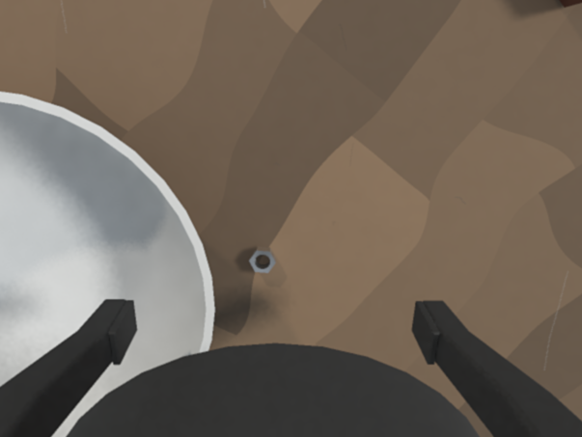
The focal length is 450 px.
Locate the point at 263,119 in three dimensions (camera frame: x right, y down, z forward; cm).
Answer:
(-1.1, -3.9, 17.6)

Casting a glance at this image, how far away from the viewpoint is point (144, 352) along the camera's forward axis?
189mm

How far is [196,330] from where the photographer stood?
0.167 metres

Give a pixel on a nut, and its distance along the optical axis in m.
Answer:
(259, 266), 0.190 m

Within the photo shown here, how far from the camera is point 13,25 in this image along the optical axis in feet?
0.542

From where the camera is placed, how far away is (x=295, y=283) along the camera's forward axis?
196 mm

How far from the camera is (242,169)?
0.181 metres

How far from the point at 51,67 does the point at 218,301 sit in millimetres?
114

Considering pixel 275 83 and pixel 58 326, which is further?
pixel 58 326

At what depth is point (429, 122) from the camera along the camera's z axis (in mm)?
177

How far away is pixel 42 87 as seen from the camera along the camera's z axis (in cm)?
17.2

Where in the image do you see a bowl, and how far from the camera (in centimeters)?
(78, 247), 18.6 centimeters

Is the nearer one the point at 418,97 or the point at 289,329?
the point at 418,97

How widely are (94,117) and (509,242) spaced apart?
0.177 m

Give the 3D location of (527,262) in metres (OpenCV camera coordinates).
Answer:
(0.102, 0.019, 0.194)

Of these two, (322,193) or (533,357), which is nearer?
(322,193)

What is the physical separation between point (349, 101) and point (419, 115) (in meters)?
0.028

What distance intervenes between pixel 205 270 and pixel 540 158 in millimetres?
139

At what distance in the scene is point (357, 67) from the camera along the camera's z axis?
0.171 metres
